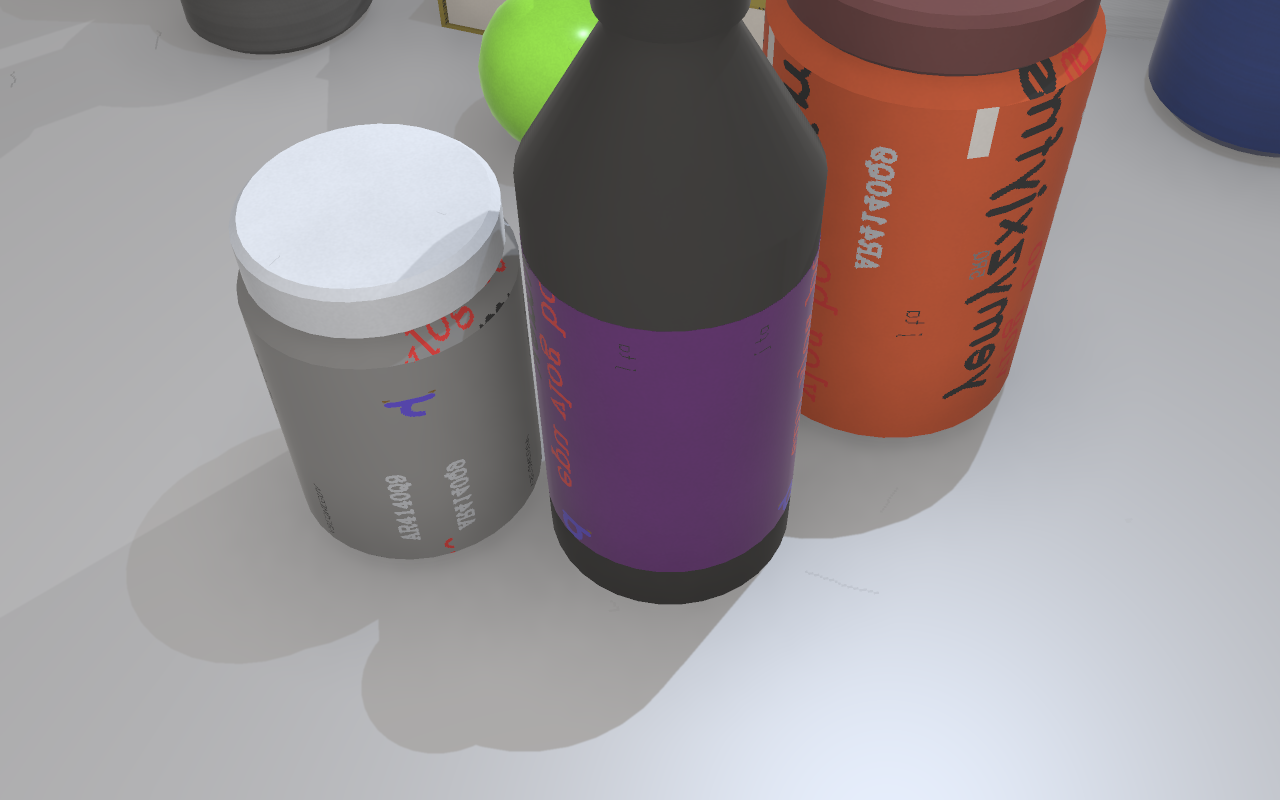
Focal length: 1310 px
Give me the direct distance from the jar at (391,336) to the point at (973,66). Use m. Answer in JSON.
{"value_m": 0.139}
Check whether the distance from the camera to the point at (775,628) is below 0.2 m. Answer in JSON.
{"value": false}
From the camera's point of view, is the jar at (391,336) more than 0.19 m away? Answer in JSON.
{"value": true}
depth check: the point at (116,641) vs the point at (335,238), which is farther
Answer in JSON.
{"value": "point at (116,641)"}
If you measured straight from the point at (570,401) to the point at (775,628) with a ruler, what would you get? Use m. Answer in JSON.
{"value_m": 0.087}
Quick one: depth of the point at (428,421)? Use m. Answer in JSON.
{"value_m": 0.304}
